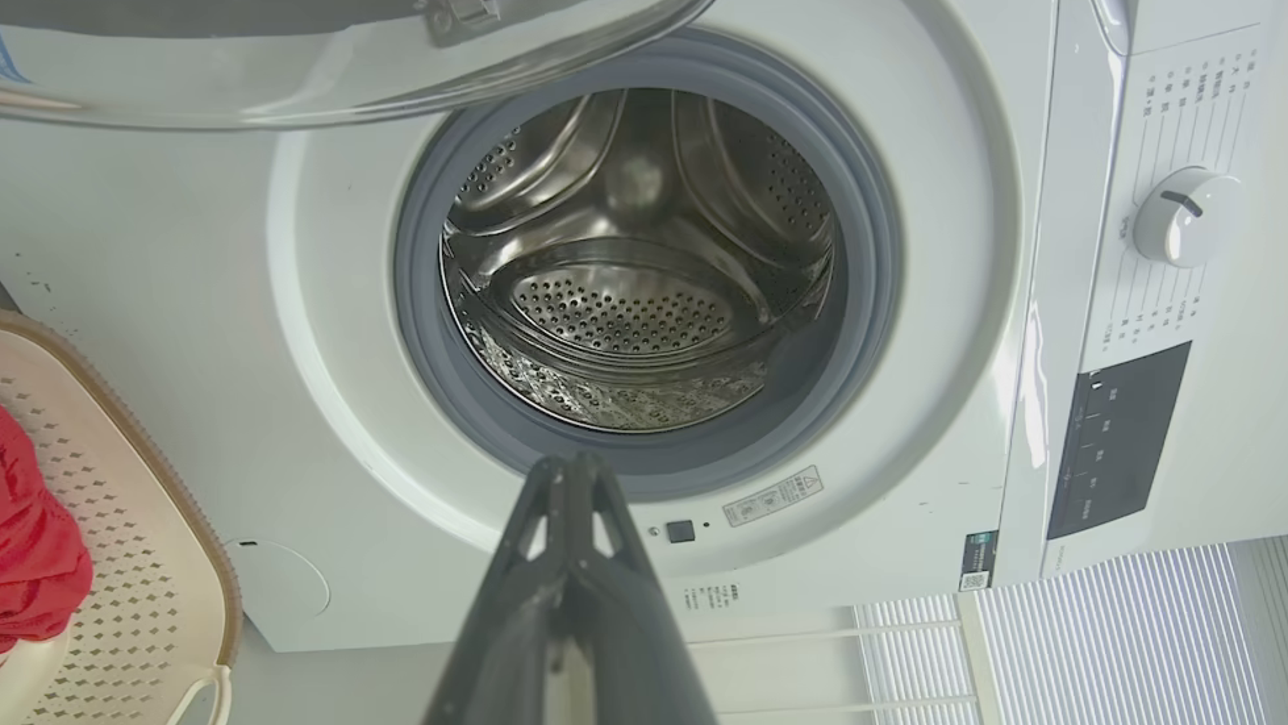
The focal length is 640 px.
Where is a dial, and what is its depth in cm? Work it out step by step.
Position in the image: (1186, 219)
Endpoints: (1175, 265), (1200, 167)
Size in the image = √((1200 − 1175)² + (265 − 167)²) = 101 px
Real size ≈ 5.7 cm
Distance = focal length × real size / size in the image = 640 × 5.7 / 101 = 36.1 cm
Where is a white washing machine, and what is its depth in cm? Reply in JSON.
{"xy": [917, 199], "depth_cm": 38.8}
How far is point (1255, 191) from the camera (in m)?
0.37
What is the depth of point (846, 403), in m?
0.47
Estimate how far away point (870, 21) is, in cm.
34.1
